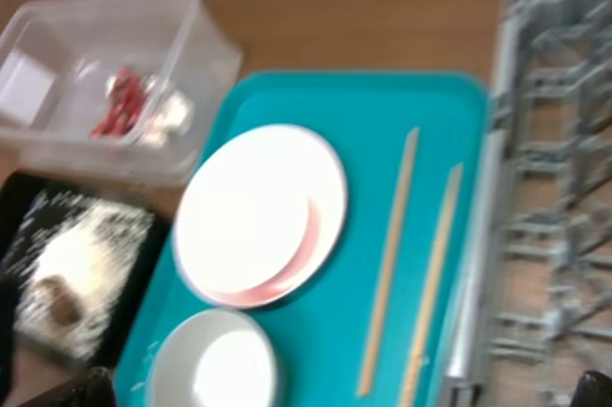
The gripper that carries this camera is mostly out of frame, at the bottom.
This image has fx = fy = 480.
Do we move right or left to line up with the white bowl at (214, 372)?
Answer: left
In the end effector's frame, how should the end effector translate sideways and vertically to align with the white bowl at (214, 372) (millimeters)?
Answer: left by 118 mm; down by 235 mm
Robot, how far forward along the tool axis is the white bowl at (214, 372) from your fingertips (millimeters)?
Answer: 266 mm
